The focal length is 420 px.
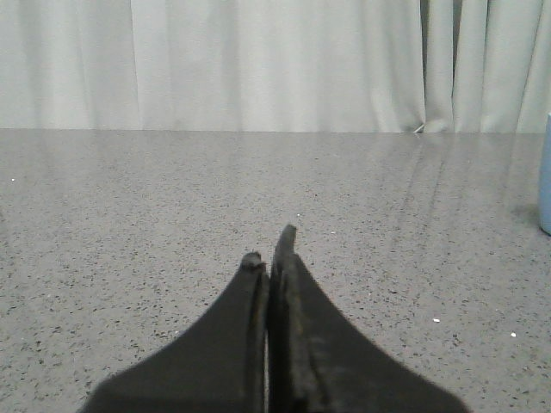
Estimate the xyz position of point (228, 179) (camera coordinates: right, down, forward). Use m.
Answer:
(-0.059, -0.010, 0.525)

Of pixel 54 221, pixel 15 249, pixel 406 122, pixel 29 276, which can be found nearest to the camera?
pixel 29 276

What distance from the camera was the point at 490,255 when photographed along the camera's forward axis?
34.7cm

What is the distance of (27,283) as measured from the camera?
0.299m

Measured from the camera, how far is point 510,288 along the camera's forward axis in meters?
0.302

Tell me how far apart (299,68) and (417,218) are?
1.392ft

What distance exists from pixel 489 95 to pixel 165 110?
0.592 meters

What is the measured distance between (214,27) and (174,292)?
547 mm

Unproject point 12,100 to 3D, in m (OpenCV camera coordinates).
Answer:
(-0.465, -0.154, 0.751)

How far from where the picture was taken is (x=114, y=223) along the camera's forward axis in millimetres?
397

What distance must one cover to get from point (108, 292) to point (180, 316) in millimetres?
61

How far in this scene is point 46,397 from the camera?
8.10 inches

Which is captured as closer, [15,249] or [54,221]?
[15,249]

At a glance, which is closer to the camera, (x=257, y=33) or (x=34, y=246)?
(x=34, y=246)

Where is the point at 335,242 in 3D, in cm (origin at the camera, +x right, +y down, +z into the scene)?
(5.1, 4.8, 36.6)

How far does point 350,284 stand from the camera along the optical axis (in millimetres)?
304

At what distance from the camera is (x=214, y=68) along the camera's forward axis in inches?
29.16

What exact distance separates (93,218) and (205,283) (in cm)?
16.8

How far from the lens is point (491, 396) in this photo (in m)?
0.211

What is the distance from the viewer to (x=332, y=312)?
0.286 feet

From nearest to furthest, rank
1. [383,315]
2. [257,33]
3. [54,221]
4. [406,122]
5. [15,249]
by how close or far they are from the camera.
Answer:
[383,315] < [15,249] < [54,221] < [257,33] < [406,122]

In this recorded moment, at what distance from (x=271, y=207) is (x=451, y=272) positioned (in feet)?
0.611

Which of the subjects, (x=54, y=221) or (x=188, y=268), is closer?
(x=188, y=268)
